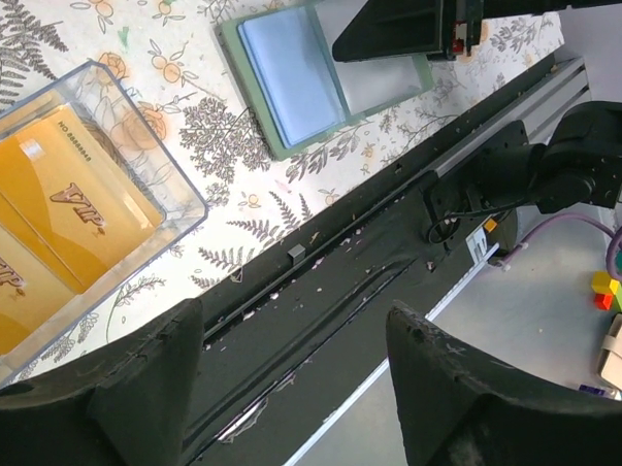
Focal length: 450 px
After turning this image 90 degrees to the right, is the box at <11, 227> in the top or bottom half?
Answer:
Top
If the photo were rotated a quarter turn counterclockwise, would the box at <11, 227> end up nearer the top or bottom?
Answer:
Bottom
